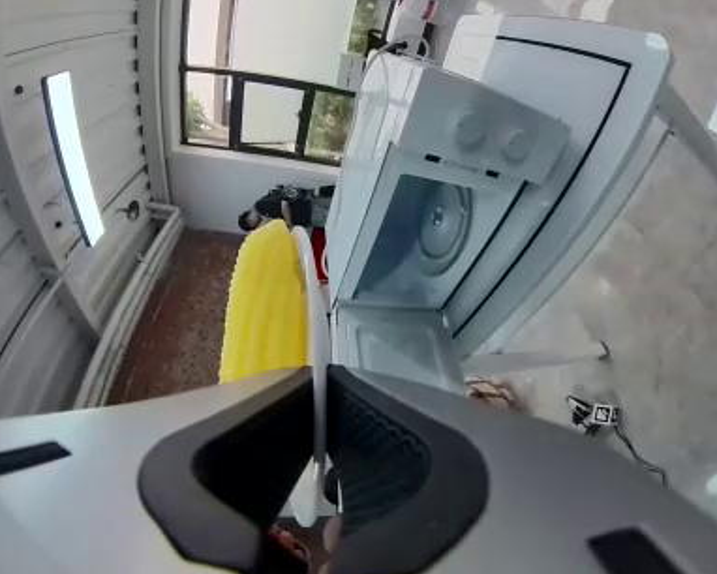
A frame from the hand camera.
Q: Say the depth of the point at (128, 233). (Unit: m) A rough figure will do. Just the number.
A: 2.62
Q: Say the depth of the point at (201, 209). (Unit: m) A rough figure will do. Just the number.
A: 3.35
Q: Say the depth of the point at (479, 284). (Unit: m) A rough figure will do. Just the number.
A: 0.53
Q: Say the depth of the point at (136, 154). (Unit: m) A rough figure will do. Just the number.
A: 2.37
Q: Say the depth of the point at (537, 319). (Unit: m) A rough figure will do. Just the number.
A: 1.24
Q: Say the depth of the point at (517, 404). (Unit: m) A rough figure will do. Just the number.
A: 1.30
